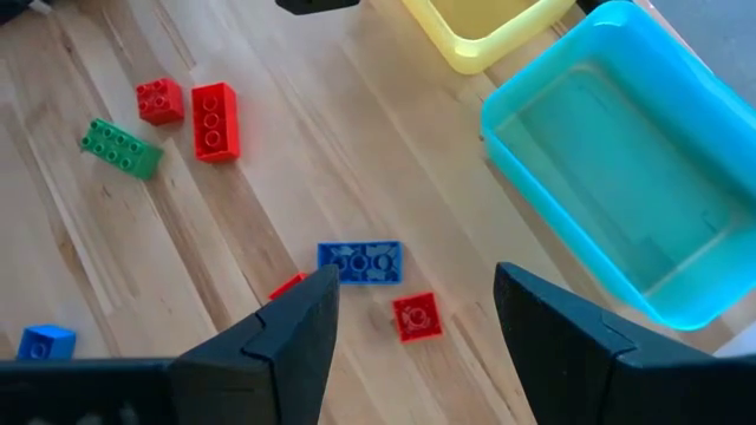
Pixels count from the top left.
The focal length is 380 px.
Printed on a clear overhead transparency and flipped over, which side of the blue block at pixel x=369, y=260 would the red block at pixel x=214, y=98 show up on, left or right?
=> Right
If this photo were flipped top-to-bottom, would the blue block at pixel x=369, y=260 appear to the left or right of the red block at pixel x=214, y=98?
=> Right
